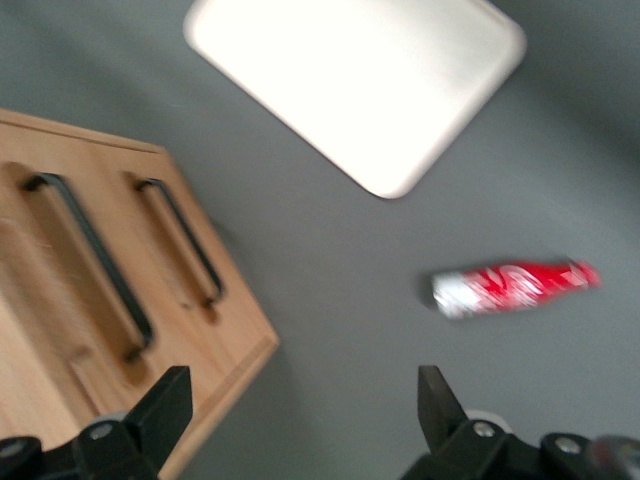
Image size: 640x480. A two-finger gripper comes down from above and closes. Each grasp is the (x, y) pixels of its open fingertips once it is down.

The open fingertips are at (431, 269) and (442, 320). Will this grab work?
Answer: No

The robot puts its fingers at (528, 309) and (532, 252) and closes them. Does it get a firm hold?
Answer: Yes

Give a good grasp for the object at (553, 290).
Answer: [[498, 258], [520, 308]]

